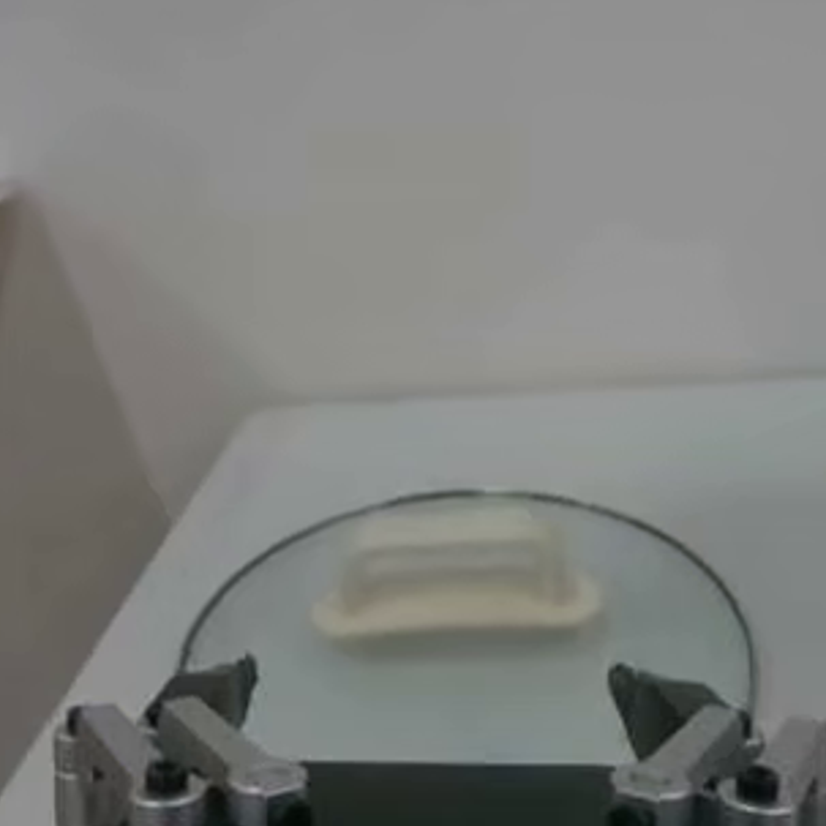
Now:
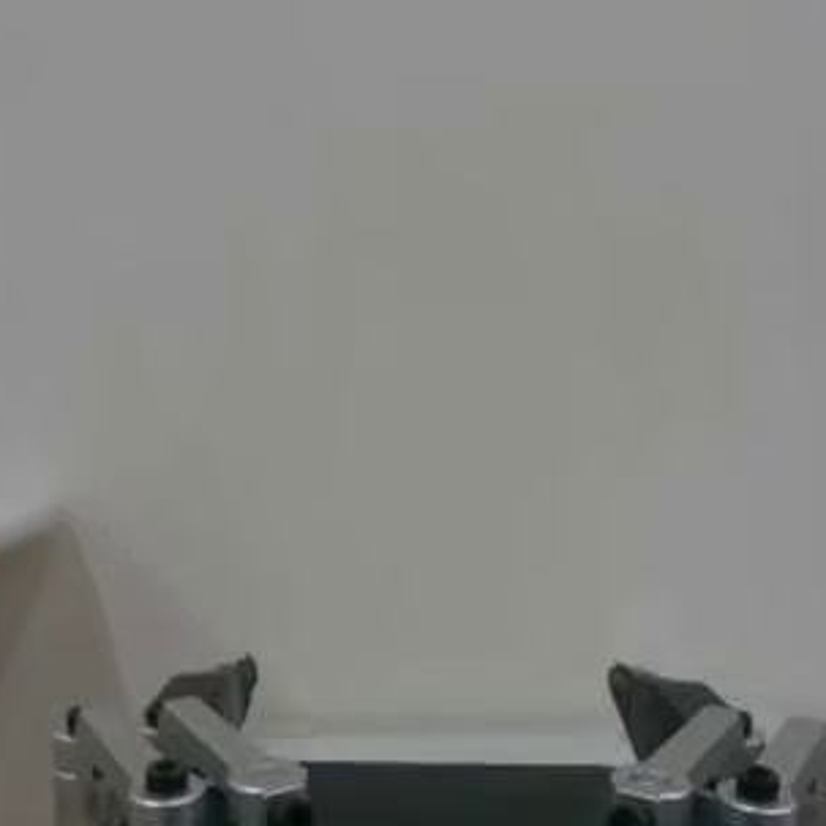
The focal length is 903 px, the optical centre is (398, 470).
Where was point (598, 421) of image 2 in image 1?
[586, 69]
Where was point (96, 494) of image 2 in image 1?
[57, 165]
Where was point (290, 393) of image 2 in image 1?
[256, 44]
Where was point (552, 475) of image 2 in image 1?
[535, 131]
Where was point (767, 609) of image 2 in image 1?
[745, 270]
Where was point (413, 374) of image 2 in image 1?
[388, 18]
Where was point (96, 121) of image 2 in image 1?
out of view
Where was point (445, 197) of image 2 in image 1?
out of view
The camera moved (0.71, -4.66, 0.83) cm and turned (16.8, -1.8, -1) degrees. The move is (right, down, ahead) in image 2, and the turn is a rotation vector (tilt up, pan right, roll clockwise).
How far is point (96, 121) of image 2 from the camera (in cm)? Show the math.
Same point in image 1: out of view, so can't triangulate
Depth ~ 66.4 cm
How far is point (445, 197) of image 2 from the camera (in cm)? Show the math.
Same point in image 1: out of view, so can't triangulate
Depth ~ 62.8 cm
